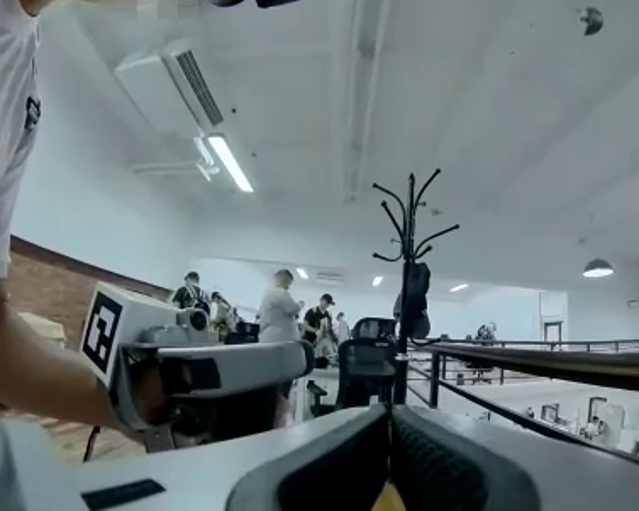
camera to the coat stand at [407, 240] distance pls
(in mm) 1028 mm
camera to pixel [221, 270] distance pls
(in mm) 5792 mm
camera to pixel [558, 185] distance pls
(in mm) 3316 mm
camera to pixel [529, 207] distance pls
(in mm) 4100 mm
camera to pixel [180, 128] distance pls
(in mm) 2932 mm
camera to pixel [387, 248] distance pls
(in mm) 4953 mm
